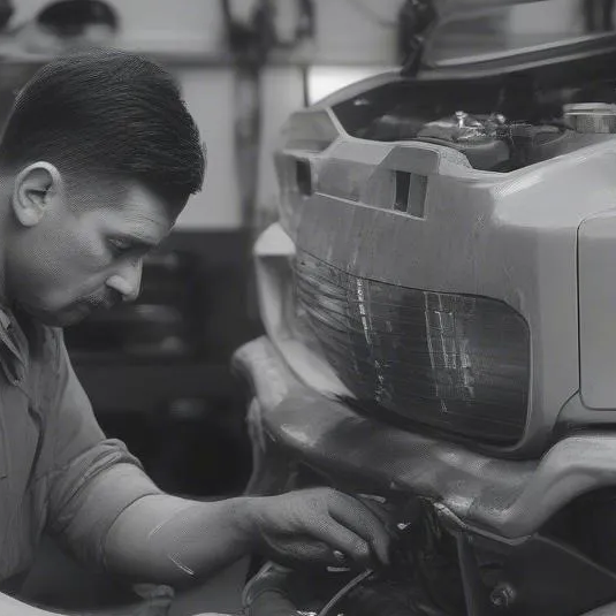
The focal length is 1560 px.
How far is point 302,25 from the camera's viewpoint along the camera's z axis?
5.45 metres

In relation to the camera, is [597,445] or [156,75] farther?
[156,75]

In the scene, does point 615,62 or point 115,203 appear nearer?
point 115,203

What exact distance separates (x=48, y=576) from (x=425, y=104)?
225 cm

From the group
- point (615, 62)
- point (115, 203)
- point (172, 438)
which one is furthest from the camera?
point (172, 438)

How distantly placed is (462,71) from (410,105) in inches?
3.9

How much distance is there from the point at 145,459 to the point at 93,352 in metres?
0.35

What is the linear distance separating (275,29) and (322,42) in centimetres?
27

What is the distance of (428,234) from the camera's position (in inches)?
67.5

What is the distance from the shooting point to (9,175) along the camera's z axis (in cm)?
184

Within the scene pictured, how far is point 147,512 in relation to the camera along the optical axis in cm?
212

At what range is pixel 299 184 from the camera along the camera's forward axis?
2376mm

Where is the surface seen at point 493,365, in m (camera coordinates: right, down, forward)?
(0.19, 0.06, 1.64)

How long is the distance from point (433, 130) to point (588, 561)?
63 centimetres

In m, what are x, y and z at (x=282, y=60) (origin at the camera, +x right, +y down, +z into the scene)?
(-0.09, -0.83, 5.26)

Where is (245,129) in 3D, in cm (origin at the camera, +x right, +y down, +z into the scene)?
(-22, -63, 553)

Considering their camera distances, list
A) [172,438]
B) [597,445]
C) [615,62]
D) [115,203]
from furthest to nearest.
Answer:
[172,438]
[615,62]
[115,203]
[597,445]

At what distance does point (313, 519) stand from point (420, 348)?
0.27 meters

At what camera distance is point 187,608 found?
149 inches

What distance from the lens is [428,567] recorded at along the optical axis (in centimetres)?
186

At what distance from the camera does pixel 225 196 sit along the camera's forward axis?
566 centimetres

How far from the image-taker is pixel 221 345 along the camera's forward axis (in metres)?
4.80

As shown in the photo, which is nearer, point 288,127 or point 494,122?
point 494,122
